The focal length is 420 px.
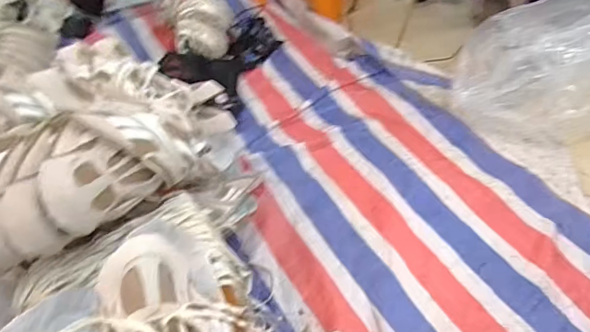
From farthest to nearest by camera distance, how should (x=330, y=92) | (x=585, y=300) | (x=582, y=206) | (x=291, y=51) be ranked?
(x=291, y=51), (x=330, y=92), (x=582, y=206), (x=585, y=300)

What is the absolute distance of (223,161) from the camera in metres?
0.875

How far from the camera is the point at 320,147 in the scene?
3.713 feet

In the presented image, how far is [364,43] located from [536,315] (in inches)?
34.39

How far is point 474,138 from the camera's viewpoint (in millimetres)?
1122

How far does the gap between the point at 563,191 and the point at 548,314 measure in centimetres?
32.7

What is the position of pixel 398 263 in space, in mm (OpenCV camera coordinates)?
(225, 211, 903)

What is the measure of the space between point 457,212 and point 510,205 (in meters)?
0.124

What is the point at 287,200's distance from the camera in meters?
1.009

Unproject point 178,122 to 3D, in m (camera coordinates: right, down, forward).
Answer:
(-0.170, -0.063, 0.627)

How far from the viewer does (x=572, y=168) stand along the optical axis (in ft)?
3.394

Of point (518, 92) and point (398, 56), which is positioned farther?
point (398, 56)

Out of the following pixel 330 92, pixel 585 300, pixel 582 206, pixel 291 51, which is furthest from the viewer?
pixel 291 51

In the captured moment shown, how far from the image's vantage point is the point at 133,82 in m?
0.683

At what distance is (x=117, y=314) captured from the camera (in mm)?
426

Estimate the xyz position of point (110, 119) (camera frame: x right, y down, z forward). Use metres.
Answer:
(-0.243, -0.061, 0.570)

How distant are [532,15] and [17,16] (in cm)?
161.2

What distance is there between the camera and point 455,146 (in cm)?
111.5

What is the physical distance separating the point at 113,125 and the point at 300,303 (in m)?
0.514

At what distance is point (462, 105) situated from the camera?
1.103 metres

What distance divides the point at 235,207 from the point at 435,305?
1.496 feet

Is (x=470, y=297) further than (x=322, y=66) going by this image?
No
